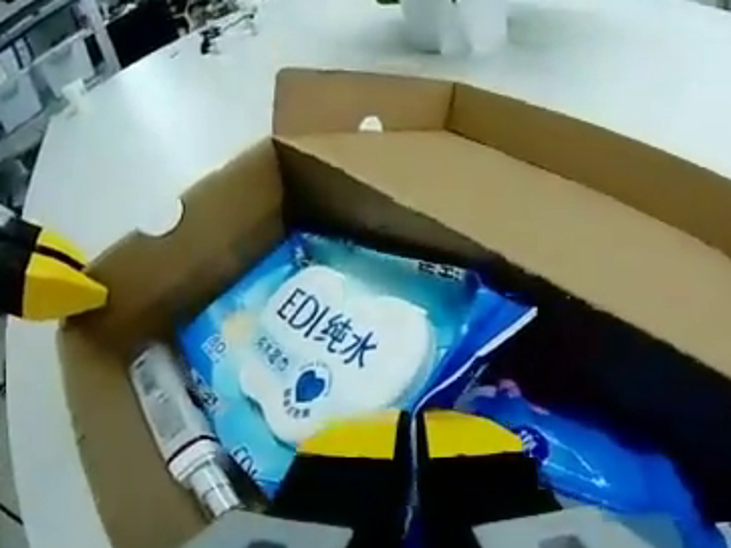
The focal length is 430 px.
Operator: Which one's nearer, the spot at pixel column 327, row 103 or the spot at pixel column 524, row 73?
Robot: the spot at pixel column 327, row 103
Operator: How far is the spot at pixel column 252, row 192 from the spot at pixel column 641, row 291 in inches?
Robot: 7.7 inches
Operator: Where along the depth axis is the spot at pixel column 252, row 192, counting from the camera in inches?
Robot: 9.0 inches
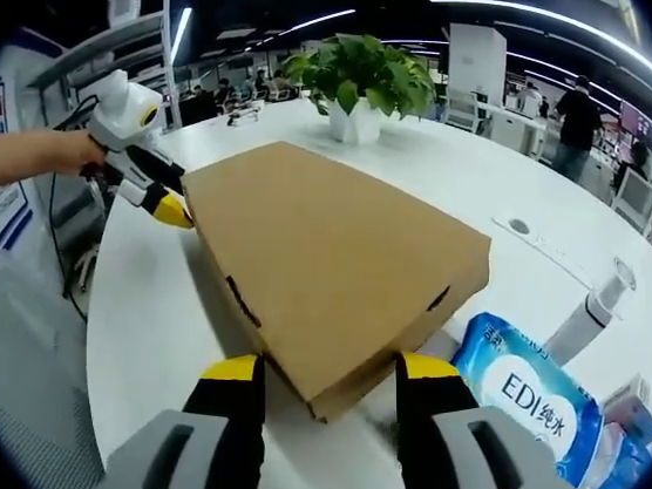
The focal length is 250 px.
Operator: Which one's nearer, the spot at pixel column 439, row 217 or the spot at pixel column 366, row 72?
Robot: the spot at pixel column 439, row 217
Operator: How far is the spot at pixel column 137, row 133 from the spot at pixel column 439, row 217 in inches?
Robot: 12.5 inches
Operator: Where along the depth axis is the spot at pixel column 231, row 318, counting from the camera in inches?
Robot: 8.4 inches
